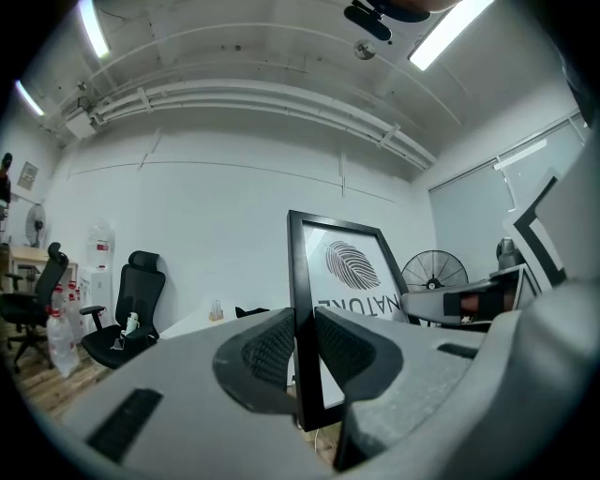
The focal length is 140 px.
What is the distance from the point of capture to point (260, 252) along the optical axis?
4.145ft

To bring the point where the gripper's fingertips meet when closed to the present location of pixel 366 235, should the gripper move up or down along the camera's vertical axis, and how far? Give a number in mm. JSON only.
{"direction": "up", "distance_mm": 58}

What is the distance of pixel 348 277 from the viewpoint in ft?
0.481

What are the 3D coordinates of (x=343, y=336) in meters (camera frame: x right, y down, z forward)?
(0.025, 0.058, 0.073)

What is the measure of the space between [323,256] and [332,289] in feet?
0.117

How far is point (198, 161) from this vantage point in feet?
4.091

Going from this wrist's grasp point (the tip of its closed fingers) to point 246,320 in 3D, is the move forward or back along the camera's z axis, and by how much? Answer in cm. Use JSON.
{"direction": "back", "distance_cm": 2.9}

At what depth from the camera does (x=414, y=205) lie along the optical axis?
1914mm

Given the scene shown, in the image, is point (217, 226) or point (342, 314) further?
point (217, 226)

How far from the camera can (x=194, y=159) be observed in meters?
1.239

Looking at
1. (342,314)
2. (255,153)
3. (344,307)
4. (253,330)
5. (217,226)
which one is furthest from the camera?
(255,153)

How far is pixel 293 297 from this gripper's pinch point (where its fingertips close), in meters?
0.017

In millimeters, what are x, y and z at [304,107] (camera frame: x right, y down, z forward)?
(31, -1374, 1162)

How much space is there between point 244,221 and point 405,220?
2.130 metres

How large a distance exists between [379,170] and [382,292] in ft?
7.503

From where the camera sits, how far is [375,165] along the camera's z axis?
1.844 m

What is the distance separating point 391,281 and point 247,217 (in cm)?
131.6

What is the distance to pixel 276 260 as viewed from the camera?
128.5 cm

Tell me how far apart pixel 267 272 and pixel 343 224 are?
3.853ft

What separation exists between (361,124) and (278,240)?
5.347 feet

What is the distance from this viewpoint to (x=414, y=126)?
1374 mm

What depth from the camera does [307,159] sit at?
1.568 metres

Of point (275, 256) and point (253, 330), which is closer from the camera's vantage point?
point (253, 330)

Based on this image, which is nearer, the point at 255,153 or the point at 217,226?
the point at 217,226

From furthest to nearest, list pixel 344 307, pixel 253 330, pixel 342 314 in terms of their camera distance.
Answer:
pixel 344 307 > pixel 342 314 > pixel 253 330

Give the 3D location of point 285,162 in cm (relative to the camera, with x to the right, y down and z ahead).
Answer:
(-17.8, -86.4, 148.6)

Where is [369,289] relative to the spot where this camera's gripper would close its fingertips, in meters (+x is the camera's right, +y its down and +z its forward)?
(0.070, 0.004, 0.036)
